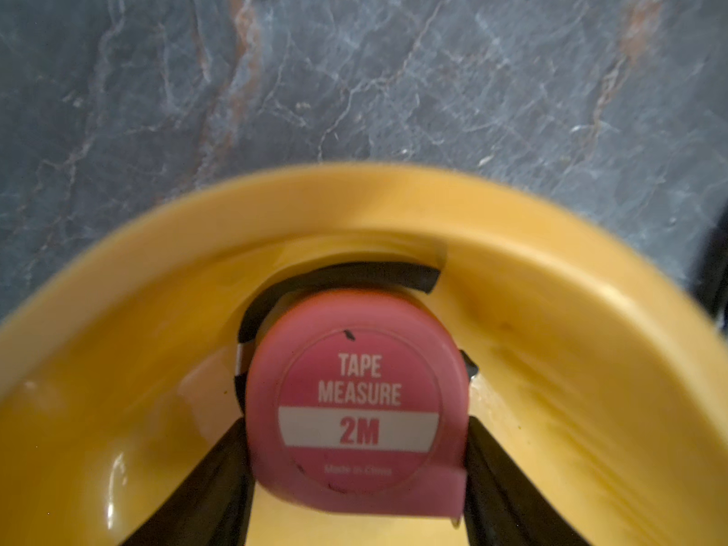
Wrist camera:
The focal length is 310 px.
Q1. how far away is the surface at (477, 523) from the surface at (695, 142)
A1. 118 millimeters

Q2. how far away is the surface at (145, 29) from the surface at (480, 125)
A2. 99 millimeters

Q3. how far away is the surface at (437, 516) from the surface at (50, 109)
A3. 148 millimeters

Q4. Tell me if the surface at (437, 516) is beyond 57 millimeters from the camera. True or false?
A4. True

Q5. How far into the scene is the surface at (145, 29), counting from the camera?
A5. 81 millimeters

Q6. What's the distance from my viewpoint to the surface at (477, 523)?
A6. 70 millimeters

